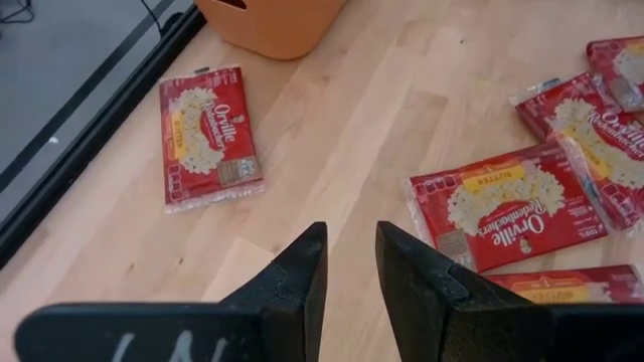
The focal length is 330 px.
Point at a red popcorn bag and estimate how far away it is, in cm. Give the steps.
Location: (211, 165)
Endpoints: (163, 145), (250, 128)
Size in the image = √((250 - 163)² + (145 - 128)²) = 89 px
True size ≈ 9.9 cm
Depth = focal length · true size / size in the image = 330 · 9.9 / 89 = 36.7 cm
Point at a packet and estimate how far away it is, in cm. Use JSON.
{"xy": [607, 285], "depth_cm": 28.1}
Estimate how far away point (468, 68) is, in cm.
39.8
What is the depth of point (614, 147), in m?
0.333
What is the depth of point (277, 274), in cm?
6.9
